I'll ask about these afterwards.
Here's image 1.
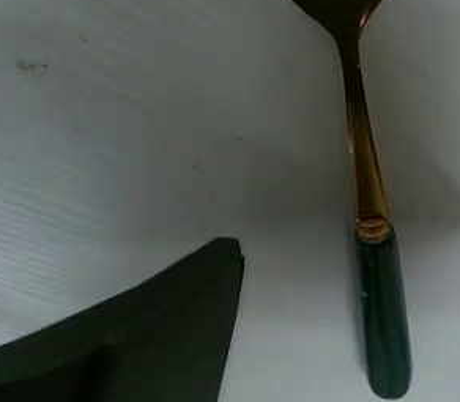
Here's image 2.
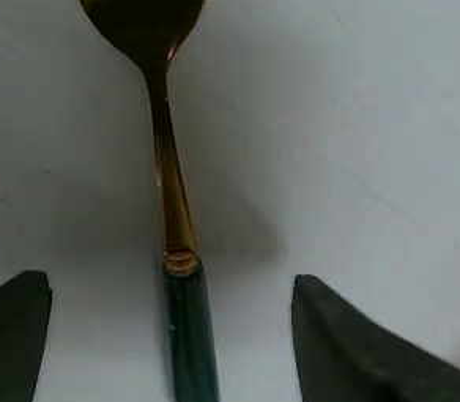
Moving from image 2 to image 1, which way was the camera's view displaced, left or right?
left

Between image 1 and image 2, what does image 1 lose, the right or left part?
right

